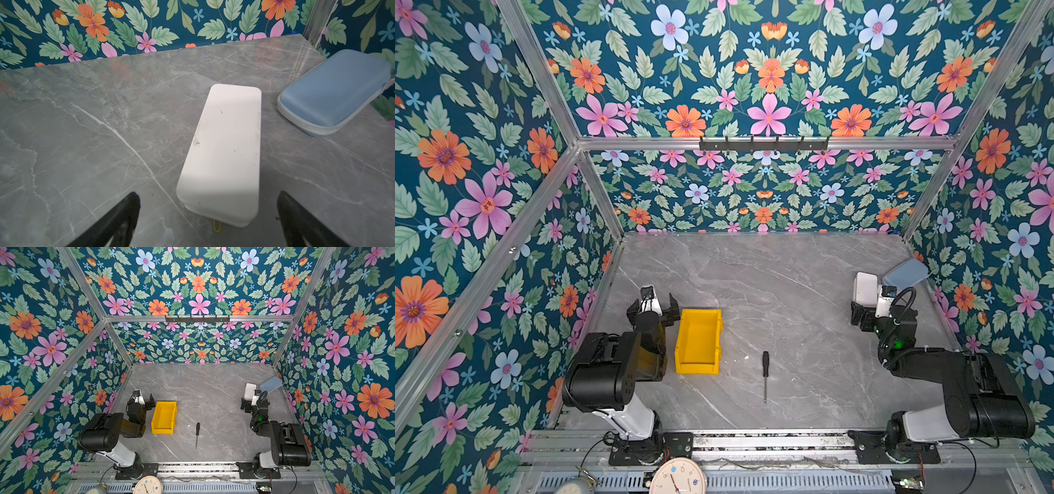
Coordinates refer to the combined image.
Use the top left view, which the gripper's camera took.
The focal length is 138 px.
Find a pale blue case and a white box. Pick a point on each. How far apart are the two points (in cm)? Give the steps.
Pale blue case: pixel (335, 89), depth: about 18.9 cm
White box: pixel (224, 149), depth: about 13.2 cm
Offset across the image: about 17.3 cm
Depth offset = 18.9 - 13.2 = 5.7 cm
Total distance = sqrt(offset across the image^2 + depth offset^2) = sqrt(17.3^2 + 5.7^2) = 18.2 cm
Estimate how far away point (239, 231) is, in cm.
13.8
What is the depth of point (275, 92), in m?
0.25
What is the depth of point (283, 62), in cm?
30.6
